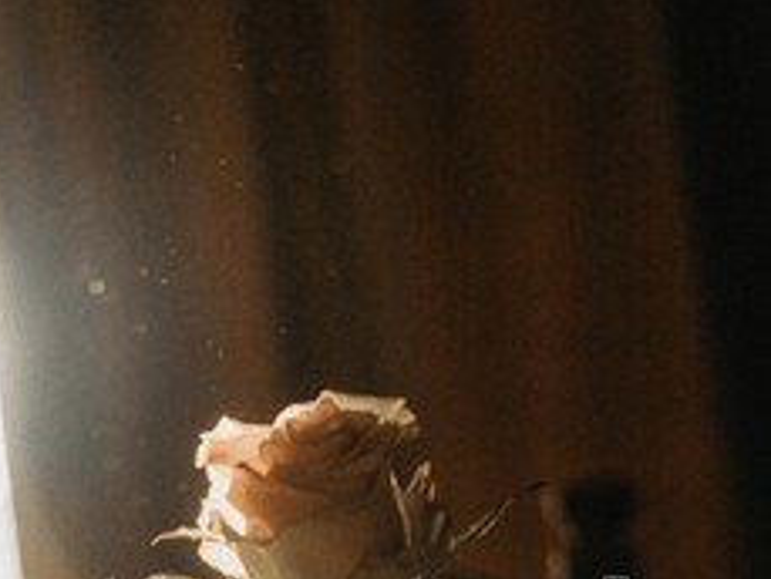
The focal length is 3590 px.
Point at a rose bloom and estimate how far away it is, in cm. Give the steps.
Position in the image: (318, 503)
Edge pixels: (207, 499), (442, 509)
Apparent size = sqrt((442 - 207)**2 + (509 - 499)**2) = 235 px
Physical size ~ 6.1 cm
Distance = focal length * physical size / apparent size = 3590 * 6.1 / 235 = 93.2 cm
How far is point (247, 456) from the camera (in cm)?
93.1
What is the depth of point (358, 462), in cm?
92.5
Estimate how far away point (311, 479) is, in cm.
92.2
